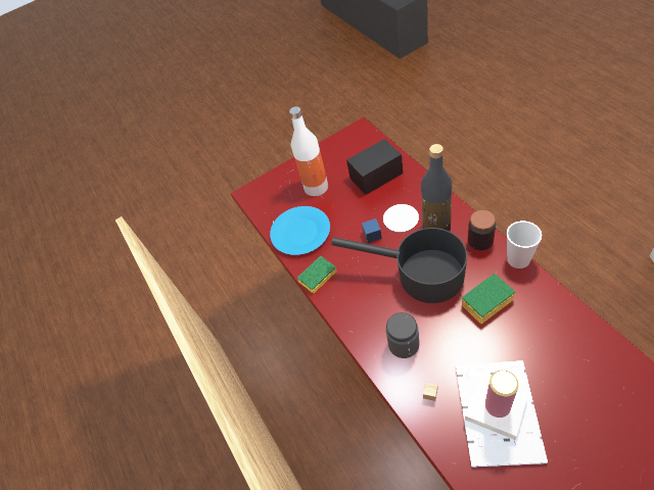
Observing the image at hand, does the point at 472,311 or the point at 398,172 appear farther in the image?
the point at 398,172

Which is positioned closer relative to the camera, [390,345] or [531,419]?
[531,419]

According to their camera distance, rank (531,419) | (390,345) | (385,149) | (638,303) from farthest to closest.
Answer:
1. (638,303)
2. (385,149)
3. (390,345)
4. (531,419)

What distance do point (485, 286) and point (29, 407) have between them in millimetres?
1927

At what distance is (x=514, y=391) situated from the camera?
3.218 feet

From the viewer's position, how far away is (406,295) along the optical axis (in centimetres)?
133.4

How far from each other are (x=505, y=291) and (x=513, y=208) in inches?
46.34

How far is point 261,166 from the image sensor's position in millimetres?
2757

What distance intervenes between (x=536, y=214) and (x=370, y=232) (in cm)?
117.8

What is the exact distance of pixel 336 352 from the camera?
2.057 metres

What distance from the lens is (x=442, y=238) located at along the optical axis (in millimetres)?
1344

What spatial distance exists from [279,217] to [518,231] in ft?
2.190

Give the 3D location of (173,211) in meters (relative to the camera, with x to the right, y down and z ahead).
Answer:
(-0.790, -0.171, 2.672)

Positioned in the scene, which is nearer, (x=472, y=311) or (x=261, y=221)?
(x=472, y=311)

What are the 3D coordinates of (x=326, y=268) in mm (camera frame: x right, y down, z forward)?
(-1, 64, 1395)

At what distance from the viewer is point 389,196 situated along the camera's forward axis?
1538 mm

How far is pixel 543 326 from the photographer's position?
122.4 centimetres

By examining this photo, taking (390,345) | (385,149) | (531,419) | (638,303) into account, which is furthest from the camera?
(638,303)

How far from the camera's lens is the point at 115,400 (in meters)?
2.098

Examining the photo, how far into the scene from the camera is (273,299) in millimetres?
2254

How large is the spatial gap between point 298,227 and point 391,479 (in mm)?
923

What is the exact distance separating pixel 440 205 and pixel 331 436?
39.50 inches

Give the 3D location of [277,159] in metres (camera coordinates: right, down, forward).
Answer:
(-0.264, -0.454, 2.768)
